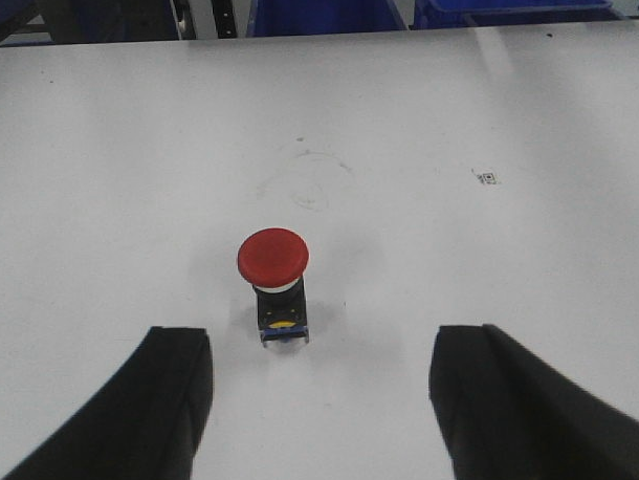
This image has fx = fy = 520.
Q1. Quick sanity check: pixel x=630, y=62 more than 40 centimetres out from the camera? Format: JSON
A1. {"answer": true}

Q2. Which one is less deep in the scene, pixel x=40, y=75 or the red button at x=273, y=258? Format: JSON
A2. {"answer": "red button at x=273, y=258"}

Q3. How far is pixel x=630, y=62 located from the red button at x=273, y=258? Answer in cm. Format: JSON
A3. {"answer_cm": 44.2}

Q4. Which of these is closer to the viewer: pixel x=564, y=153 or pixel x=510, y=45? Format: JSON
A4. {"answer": "pixel x=564, y=153"}

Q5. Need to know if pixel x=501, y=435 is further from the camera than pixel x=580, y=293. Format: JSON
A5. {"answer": false}

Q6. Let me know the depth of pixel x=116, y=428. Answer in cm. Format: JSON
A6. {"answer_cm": 8.1}

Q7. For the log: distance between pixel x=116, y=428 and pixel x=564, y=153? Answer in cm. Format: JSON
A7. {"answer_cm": 42.6}

